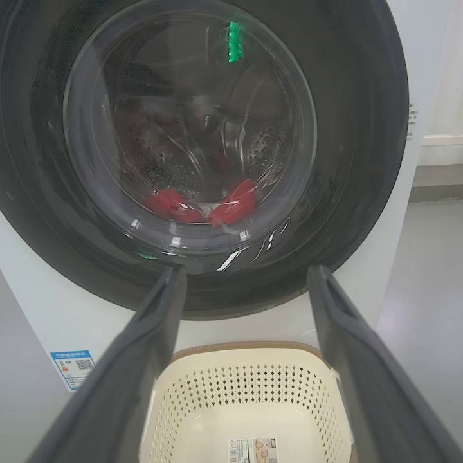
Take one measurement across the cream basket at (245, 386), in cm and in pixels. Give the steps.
Real size ≈ 16.9 cm
Edge pixels: (245, 343), (245, 438)
Apparent size = 438 - 343 = 95 px
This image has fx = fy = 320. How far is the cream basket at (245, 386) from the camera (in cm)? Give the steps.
Depth = focal length × real size / apparent size = 320 × 16.9 / 95 = 56.9 cm
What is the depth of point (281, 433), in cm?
53.4
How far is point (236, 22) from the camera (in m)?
0.328
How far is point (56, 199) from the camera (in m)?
0.388
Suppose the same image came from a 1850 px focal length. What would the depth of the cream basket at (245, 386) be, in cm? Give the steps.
Depth = focal length × real size / apparent size = 1850 × 16.9 / 95 = 329.1 cm
